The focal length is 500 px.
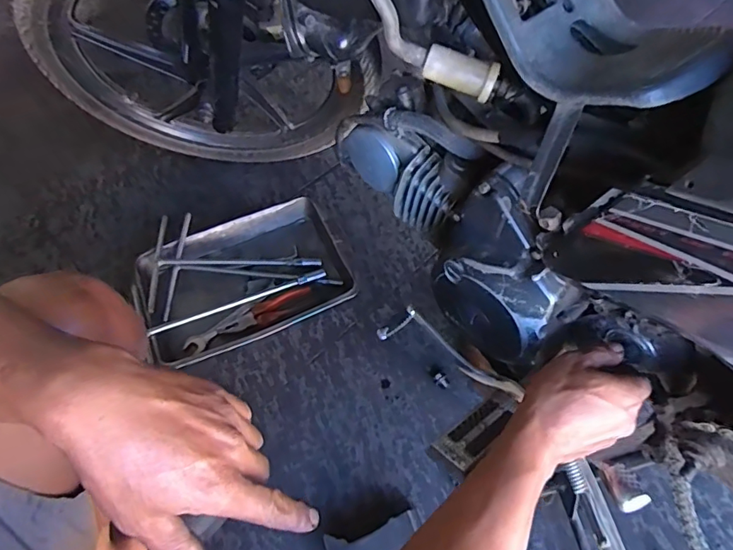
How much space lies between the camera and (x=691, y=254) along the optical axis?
0.984 ft

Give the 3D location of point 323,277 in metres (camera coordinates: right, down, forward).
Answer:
(-0.072, 0.004, 0.854)

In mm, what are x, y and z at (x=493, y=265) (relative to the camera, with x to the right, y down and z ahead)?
(111, -9, 439)

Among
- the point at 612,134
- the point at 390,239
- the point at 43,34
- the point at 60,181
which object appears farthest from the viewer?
the point at 60,181

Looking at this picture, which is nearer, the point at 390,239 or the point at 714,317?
the point at 714,317

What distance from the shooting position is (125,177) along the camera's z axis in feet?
3.344

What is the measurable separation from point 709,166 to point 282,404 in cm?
62.9

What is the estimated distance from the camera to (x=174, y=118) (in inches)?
36.57

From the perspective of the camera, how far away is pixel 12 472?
375 mm

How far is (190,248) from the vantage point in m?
0.884

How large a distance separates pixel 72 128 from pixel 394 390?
0.948 m

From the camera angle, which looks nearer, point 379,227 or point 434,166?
point 434,166

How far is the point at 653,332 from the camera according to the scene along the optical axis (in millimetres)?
432

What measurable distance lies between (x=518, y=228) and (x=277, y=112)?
653 millimetres

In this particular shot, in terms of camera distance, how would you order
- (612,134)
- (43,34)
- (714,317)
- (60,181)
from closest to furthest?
(714,317) < (612,134) < (43,34) < (60,181)

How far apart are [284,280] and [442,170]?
438 mm

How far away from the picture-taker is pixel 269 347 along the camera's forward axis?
809 mm

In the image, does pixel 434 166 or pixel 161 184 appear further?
pixel 161 184

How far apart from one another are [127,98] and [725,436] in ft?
3.145

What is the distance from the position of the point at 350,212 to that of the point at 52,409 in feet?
2.399

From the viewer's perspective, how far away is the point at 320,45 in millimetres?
481

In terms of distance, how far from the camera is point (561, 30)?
0.358m

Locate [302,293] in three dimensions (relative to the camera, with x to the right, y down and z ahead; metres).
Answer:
(-0.108, 0.031, 0.847)
